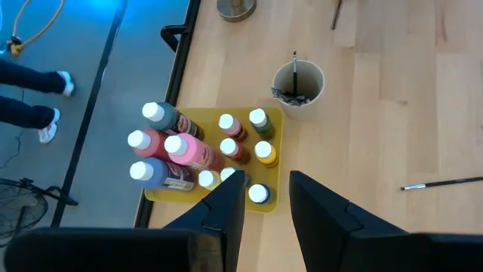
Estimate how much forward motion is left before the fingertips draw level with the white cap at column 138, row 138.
About 25.9 centimeters, forward only.

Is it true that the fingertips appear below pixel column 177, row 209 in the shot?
No.

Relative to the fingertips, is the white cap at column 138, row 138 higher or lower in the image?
In the image, the white cap at column 138, row 138 appears higher than the fingertips.

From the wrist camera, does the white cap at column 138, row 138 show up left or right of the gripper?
Left, I think.

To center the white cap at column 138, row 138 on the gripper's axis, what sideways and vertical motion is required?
It's 17.5 centimeters left and 7.4 centimeters down in the gripper's frame.

